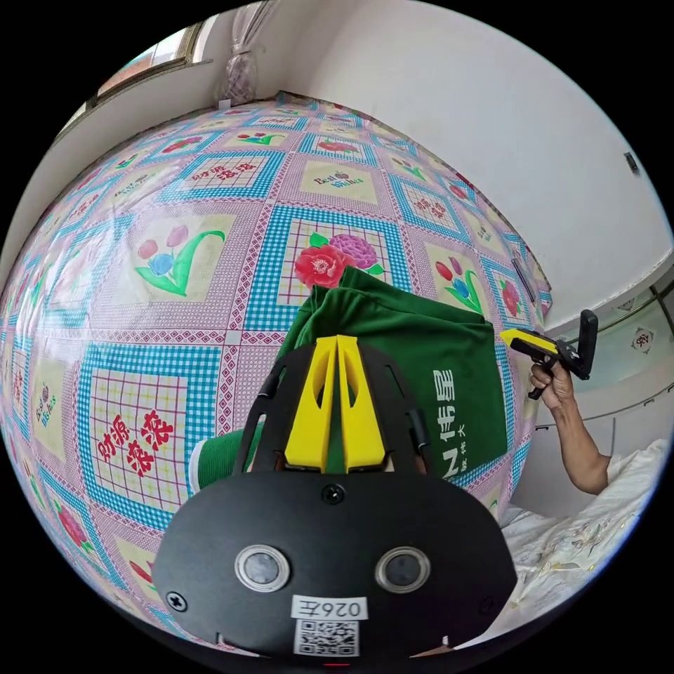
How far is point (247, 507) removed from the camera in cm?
3.9

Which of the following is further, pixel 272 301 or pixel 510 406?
pixel 510 406

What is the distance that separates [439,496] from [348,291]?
8.07 inches

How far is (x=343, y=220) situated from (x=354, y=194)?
0.322 feet

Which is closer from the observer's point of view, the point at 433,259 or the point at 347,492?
the point at 347,492

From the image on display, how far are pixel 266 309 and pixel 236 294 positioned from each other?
0.139 ft

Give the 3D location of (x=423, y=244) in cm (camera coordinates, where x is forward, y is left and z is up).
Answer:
(33.7, -16.1, 19.2)

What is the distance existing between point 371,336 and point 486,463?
0.278 m

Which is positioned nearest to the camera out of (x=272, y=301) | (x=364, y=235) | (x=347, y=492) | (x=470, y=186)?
(x=347, y=492)

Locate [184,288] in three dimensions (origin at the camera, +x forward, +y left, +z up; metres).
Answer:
(0.189, 0.191, 0.066)

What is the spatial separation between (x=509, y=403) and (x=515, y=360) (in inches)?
4.41

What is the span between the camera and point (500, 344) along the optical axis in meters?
0.335

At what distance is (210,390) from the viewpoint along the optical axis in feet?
0.560

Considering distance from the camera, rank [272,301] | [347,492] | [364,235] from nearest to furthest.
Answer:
[347,492], [272,301], [364,235]

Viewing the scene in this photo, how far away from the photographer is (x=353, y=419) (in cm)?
7.5

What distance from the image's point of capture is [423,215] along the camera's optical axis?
14.97 inches

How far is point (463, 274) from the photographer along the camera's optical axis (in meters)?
0.354

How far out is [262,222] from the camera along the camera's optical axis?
0.815 feet

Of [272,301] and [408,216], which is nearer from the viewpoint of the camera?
[272,301]

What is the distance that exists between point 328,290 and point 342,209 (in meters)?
0.194

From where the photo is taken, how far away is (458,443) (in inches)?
8.23

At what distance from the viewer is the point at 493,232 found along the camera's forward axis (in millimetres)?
536

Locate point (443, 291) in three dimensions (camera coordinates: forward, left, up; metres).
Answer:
(0.315, -0.181, 0.091)
